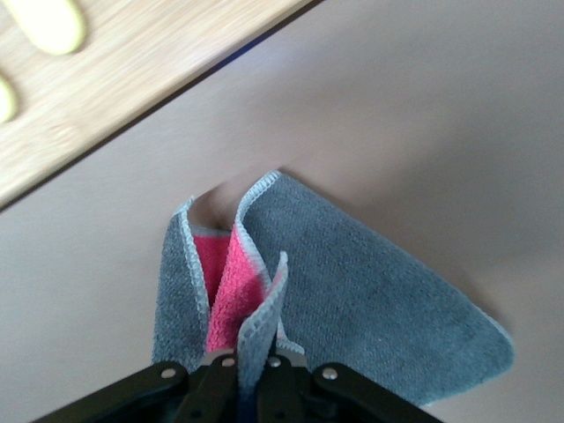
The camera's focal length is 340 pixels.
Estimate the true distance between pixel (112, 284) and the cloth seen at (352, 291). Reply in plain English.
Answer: Around 14.0 centimeters.
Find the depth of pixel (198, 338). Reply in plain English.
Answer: I'd estimate 15.3 centimeters.
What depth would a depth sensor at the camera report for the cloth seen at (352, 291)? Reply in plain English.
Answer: Looks like 18.8 centimeters.
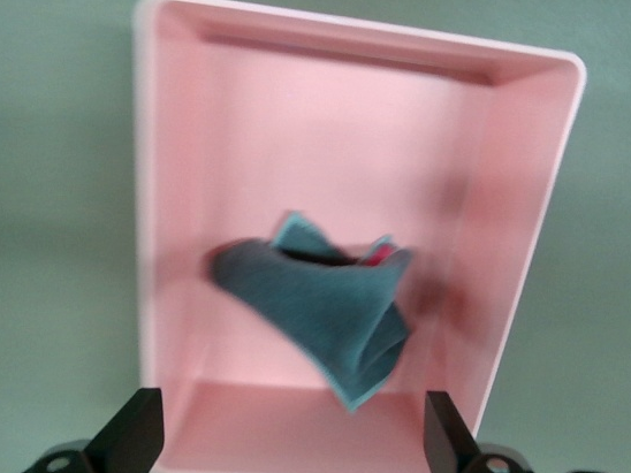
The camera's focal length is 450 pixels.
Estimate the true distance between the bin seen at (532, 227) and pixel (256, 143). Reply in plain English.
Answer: Around 20.6 centimeters.
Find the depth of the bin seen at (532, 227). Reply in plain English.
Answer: I'd estimate 27.6 centimeters.
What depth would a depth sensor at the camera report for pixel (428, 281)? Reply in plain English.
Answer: Looks like 39.3 centimeters.
